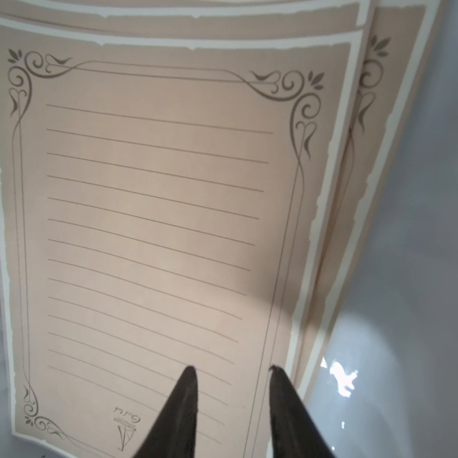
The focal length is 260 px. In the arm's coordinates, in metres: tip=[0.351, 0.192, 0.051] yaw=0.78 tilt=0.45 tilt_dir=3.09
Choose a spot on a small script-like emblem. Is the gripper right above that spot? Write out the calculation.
Small script-like emblem: pixel (126, 418)
Spot straight below the gripper: (255, 330)
Gap right in the image ≈ -0.084 m
Gap up in the image ≈ -0.071 m
Image right, in the arm's axes = (cos(yaw), sin(yaw)) = (cos(0.78), sin(0.78)) = (0.711, 0.703)
Image up, in the arm's axes = (-sin(yaw), cos(yaw)) = (-0.703, 0.711)
Move = gap right × image right + gap up × image up = -0.084 × (0.711, 0.703) + (-0.071) × (-0.703, 0.711) = (-0.010, -0.110) m
Goal = tip + move = (0.351, 0.192) + (-0.010, -0.110) = (0.341, 0.082) m
Length of the move = √((-0.010)² + (-0.110)²) = 0.110 m
Lined up (within 0.02 m)? 0.110 ≥ 0.02, so no
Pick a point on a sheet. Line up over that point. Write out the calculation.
Sheet: pixel (165, 150)
Spot straight below the gripper: (255, 330)
Gap right in the image ≈ -0.047 m
Gap up in the image ≈ 0.083 m
Image right, in the arm's axes = (cos(yaw), sin(yaw)) = (cos(0.78), sin(0.78)) = (0.711, 0.703)
Image up, in the arm's axes = (-sin(yaw), cos(yaw)) = (-0.703, 0.711)
Move = gap right × image right + gap up × image up = -0.047 × (0.711, 0.703) + 0.083 × (-0.703, 0.711) = (-0.092, 0.026) m
Goal = tip + move = (0.351, 0.192) + (-0.092, 0.026) = (0.259, 0.218) m
Length of the move = √((-0.092)² + 0.026²) = 0.096 m
Already lined up (within 0.02 m)? 0.096 ≥ 0.02, so no
